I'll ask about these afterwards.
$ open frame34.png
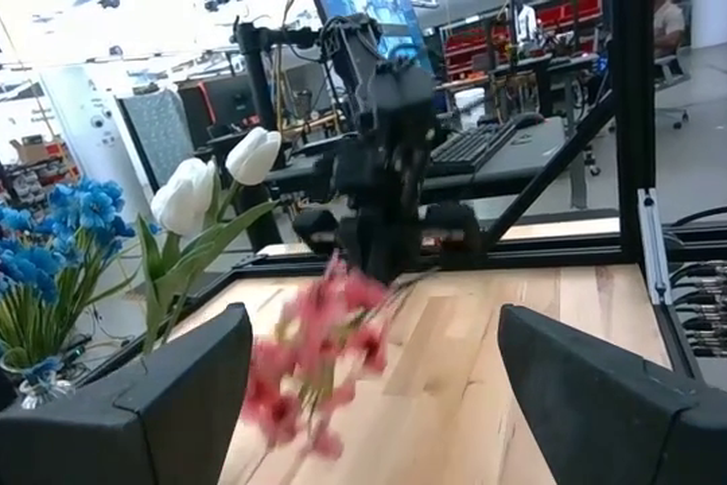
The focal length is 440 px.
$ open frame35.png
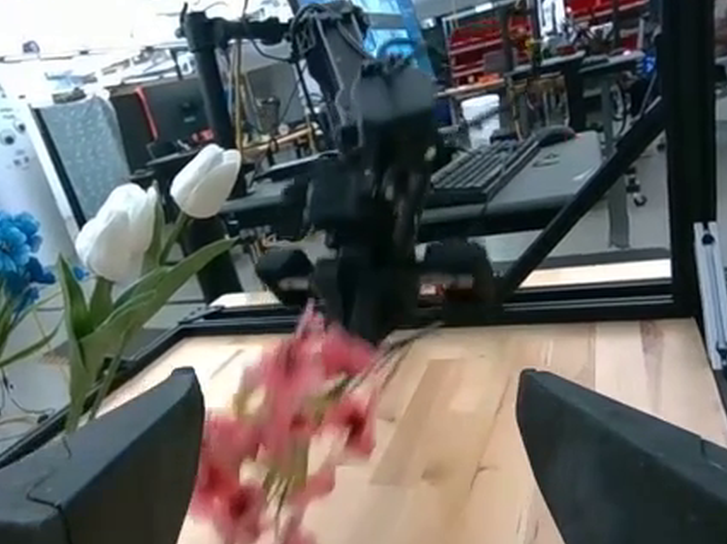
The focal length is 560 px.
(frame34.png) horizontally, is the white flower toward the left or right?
left
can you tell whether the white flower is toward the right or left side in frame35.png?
left
